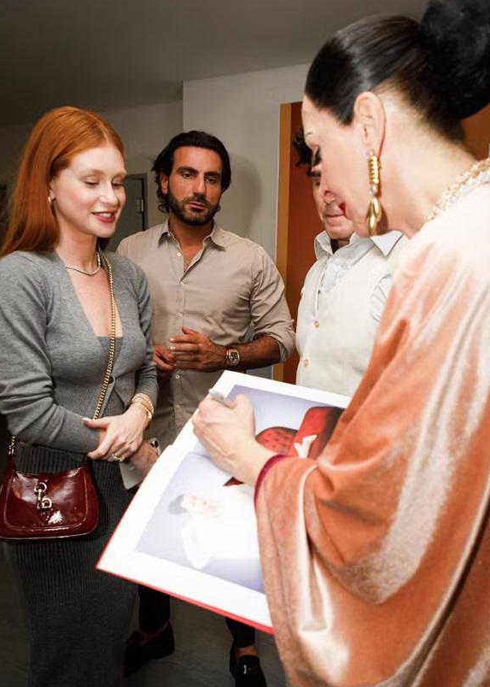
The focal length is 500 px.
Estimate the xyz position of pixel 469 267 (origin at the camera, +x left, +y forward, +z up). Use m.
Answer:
(-0.24, 0.53, 0.08)

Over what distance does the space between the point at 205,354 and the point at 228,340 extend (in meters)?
0.29

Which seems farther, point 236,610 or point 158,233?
point 158,233

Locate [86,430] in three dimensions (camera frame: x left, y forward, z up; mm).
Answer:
(356, 1121, -195)

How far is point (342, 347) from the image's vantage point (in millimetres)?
1197

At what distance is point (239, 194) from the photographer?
3.28m

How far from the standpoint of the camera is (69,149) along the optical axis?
1.12m

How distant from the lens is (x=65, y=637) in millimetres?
1145

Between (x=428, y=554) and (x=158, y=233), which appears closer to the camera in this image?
(x=428, y=554)

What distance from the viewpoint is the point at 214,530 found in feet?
2.45

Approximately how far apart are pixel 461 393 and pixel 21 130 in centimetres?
522

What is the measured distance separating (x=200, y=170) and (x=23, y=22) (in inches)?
56.8

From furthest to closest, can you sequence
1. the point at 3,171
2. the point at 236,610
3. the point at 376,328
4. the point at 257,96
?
the point at 3,171, the point at 257,96, the point at 376,328, the point at 236,610

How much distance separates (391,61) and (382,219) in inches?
7.7

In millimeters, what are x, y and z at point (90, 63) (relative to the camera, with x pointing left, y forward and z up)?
(949, 3100, 1721)

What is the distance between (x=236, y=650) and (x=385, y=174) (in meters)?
1.78

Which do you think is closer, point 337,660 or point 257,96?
point 337,660

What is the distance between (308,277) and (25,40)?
241cm

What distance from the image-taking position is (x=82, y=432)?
1111 mm

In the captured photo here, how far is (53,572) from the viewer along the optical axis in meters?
1.12

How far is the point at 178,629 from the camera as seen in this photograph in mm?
2058

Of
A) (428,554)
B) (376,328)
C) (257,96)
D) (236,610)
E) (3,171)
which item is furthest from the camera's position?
(3,171)

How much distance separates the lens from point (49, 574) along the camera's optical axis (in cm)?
112
